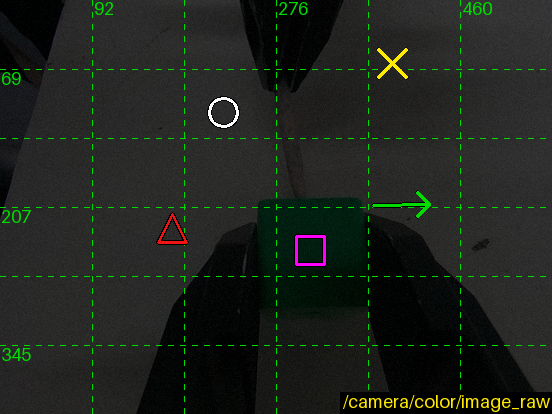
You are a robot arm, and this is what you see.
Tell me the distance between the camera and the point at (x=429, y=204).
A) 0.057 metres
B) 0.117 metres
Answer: B)
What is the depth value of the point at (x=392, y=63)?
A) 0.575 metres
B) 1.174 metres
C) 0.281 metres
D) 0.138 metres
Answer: D)
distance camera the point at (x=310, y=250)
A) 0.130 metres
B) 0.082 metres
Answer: B)
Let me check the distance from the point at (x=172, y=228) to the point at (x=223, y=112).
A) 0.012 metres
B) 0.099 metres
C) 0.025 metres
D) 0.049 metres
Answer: D)
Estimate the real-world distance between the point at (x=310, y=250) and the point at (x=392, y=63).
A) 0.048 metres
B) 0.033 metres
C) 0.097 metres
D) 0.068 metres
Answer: C)
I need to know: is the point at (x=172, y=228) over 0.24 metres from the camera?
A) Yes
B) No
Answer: B)
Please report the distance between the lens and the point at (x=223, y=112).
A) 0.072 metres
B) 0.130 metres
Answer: B)
